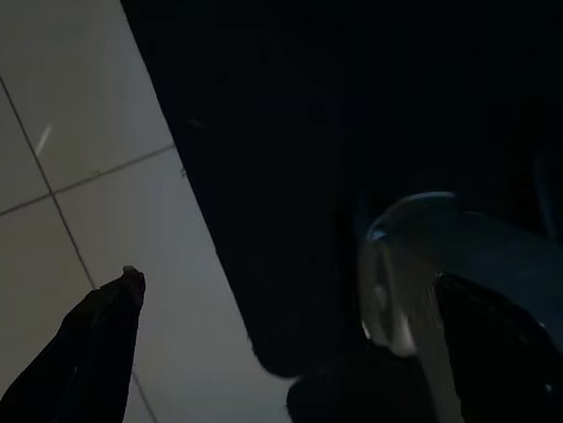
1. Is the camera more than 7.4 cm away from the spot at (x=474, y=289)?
Yes
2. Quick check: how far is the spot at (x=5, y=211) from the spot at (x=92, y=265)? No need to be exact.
Approximately 13 cm
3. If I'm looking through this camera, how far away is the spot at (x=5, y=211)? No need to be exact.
Approximately 58 cm
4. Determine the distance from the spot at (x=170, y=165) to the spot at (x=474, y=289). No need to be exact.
Approximately 50 cm
